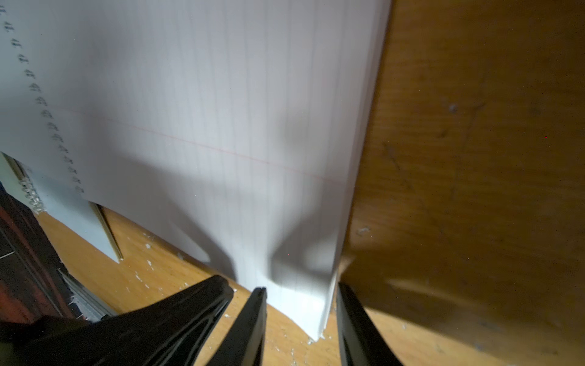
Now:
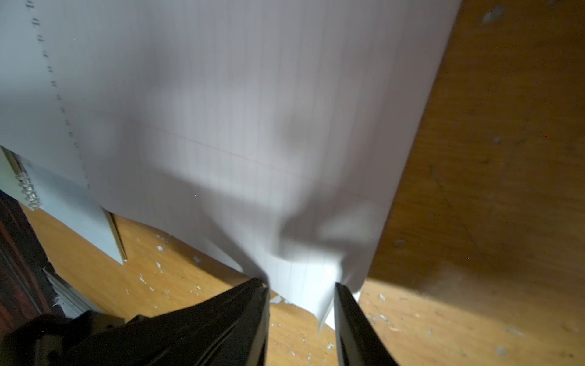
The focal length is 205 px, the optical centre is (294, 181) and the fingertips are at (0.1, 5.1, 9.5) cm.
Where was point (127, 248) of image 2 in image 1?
[121, 247]
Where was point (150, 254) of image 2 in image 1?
[141, 252]
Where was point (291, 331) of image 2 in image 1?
[272, 327]
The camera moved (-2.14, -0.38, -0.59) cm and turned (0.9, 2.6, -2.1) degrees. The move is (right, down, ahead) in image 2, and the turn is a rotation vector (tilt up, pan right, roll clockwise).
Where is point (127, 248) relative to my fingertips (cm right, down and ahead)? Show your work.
In image 1: (121, 247)
Lens distortion: small
Corrected for the turn = (121, 247) rotated by (-0.9, -2.6, 2.1) degrees = (101, 247)
Disparity in x = 101 - 127 = -26 px
Pixels from centre = 101 - 294 = -193 px
Depth = (focal length * move right - pixels from centre * move ahead) / disparity = (205 * (-2.14) - (-193) * (-0.59)) / (-26) = (-438.7 - 113.87) / (-26) = -552.57 / (-26) = 21.3 cm
Right of the camera: about -17.5 cm
Down from the camera: about 6.5 cm
Offset = (right, down, depth) - fingertips = (-17.5, 6.5, 21.3) - (0.1, 5.1, 9.5) = (-17.6, 1.4, 11.8) cm
Would closing now pinch that exact spot? no
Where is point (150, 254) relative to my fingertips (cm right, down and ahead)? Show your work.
In image 1: (141, 252)
Lens distortion: small
Corrected for the turn = (141, 252) rotated by (-0.9, -2.6, 2.1) degrees = (122, 252)
Disparity in x = 122 - 150 = -28 px
Pixels from centre = 122 - 294 = -172 px
Depth = (focal length * move right - pixels from centre * move ahead) / disparity = (205 * (-2.14) - (-172) * (-0.59)) / (-28) = (-438.7 - 101.48) / (-28) = -540.18 / (-28) = 19.3 cm
Right of the camera: about -13.6 cm
Down from the camera: about 6.4 cm
Offset = (right, down, depth) - fingertips = (-13.6, 6.4, 19.3) - (0.1, 5.1, 9.5) = (-13.7, 1.3, 9.8) cm
Would closing now pinch that exact spot? no
